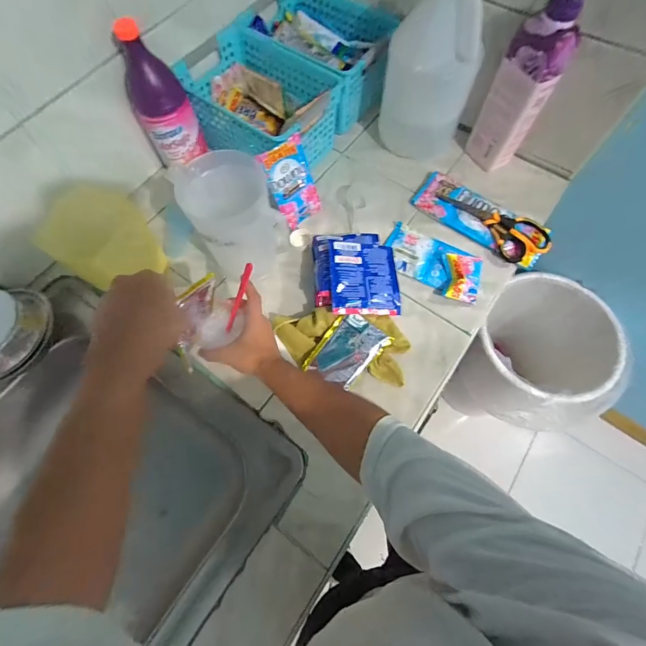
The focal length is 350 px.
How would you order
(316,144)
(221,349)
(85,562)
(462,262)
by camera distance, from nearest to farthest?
(85,562), (221,349), (462,262), (316,144)

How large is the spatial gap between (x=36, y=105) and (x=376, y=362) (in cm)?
60.3

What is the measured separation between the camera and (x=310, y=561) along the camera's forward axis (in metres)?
0.462

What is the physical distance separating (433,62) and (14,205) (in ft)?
2.199

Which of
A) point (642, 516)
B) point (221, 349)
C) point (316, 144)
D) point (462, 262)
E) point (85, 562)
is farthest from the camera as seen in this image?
point (642, 516)

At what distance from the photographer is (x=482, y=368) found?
0.847 meters

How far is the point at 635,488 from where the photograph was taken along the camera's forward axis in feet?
3.937

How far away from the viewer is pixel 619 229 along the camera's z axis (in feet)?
4.121

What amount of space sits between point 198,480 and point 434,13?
81.5cm

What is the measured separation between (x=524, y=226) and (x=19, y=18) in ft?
2.560

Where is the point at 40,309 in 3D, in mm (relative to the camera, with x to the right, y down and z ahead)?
(-430, -20, 539)

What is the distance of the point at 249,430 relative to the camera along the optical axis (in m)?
0.518

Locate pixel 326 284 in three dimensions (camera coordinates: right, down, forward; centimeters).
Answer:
(0.5, -6.0, 55.7)

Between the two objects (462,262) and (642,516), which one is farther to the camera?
(642,516)

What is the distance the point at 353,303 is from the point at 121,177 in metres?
0.478

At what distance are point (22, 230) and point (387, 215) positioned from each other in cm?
60.7

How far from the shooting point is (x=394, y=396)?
532mm

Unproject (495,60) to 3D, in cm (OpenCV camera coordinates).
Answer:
(29.5, -45.0, 60.6)

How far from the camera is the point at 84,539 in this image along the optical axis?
0.240m

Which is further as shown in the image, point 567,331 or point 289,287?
point 567,331

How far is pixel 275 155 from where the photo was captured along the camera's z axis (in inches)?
21.85

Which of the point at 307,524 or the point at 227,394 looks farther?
the point at 227,394

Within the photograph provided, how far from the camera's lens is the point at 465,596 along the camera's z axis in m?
0.211
